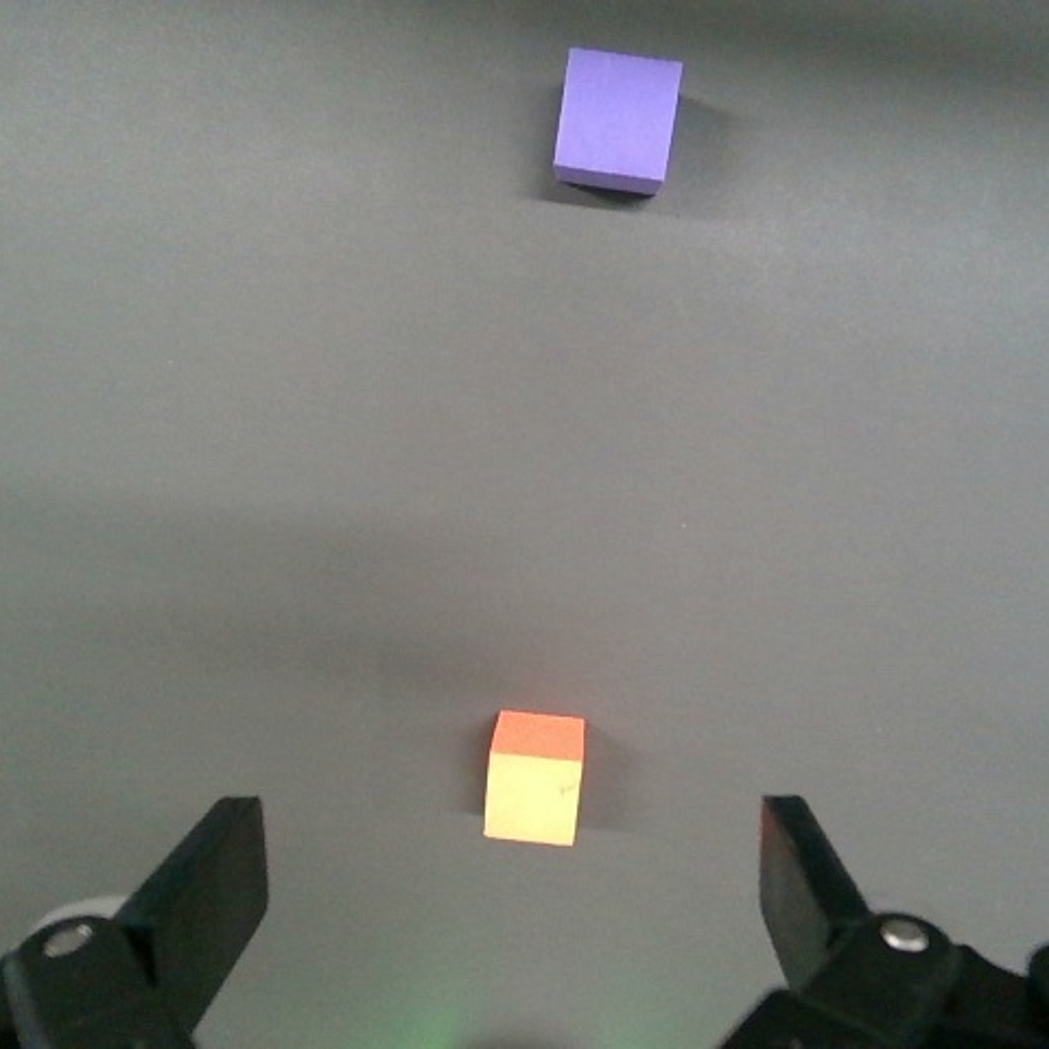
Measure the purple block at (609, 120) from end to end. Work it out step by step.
True size ≈ 6.1 cm
Edges: (560, 113), (672, 129)
Apparent size = √((672 - 560)² + (129 - 113)²) = 113 px
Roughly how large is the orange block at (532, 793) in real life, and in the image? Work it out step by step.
True size ≈ 8.1 cm
Edges: (528, 839), (541, 715)
Apparent size = √((541 - 528)² + (839 - 715)²) = 125 px
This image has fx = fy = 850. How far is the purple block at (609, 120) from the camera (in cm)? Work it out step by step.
Depth = focal length × true size / apparent size = 850 × 6.1 / 113 = 45.9 cm
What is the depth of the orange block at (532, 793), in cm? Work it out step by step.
Depth = focal length × true size / apparent size = 850 × 8.1 / 125 = 55.1 cm
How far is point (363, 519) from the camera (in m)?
0.569
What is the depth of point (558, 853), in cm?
62.2
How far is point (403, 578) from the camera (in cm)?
57.8
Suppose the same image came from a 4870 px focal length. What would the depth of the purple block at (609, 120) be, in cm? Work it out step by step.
Depth = focal length × true size / apparent size = 4870 × 6.1 / 113 = 262.9 cm
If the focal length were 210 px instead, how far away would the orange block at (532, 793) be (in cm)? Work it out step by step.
Depth = focal length × true size / apparent size = 210 × 8.1 / 125 = 13.6 cm
